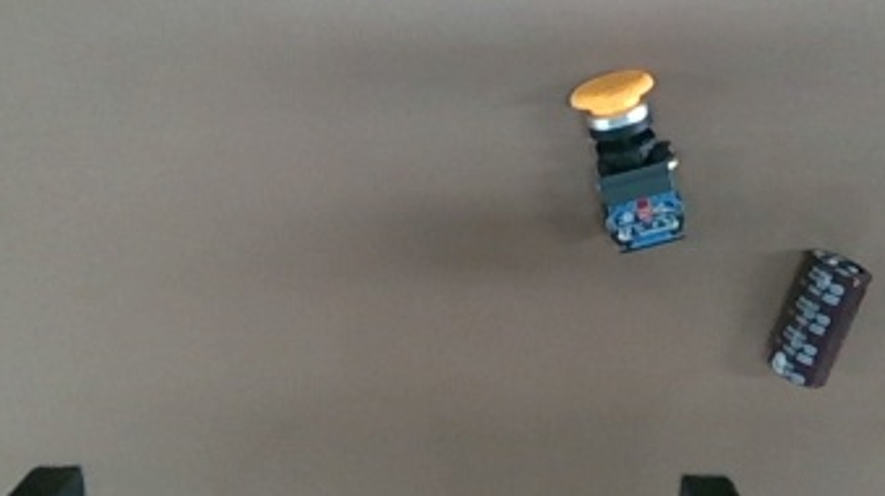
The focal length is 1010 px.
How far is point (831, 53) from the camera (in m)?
0.476
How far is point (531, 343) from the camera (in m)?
0.521
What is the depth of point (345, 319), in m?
0.523
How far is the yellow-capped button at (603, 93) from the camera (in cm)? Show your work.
Real span ≈ 3.6 cm
Opposite edges: (573, 93), (648, 93)
Apparent span = 648 - 573 = 75 px
Depth = focal length · real span / apparent span = 1010 · 3.6 / 75 = 48.5 cm
